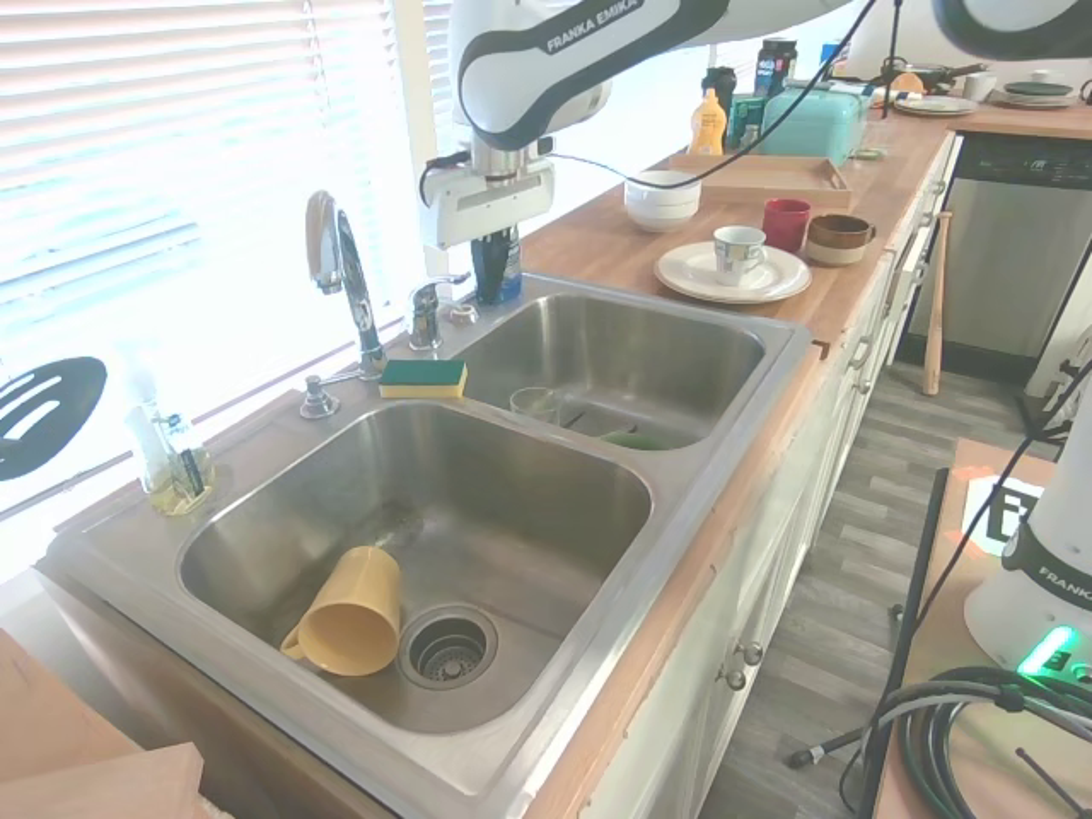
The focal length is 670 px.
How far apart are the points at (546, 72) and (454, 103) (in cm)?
19.0
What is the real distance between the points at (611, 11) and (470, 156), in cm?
24.9
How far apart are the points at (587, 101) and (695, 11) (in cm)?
16.6
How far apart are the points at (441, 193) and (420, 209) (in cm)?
3.5
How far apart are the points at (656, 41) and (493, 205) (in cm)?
30.1
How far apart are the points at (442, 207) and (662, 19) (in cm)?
30.2
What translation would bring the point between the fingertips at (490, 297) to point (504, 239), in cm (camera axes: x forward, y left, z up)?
-4.2, -2.0, 6.5
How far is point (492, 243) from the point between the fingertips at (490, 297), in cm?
8.0
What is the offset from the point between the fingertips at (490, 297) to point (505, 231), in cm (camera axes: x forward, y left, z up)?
-4.6, -2.3, 7.5
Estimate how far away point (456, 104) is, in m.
0.723
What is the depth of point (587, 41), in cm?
54.8
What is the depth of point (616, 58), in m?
0.546
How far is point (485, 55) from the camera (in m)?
0.584
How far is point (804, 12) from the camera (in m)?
0.528
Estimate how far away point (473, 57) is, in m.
0.590
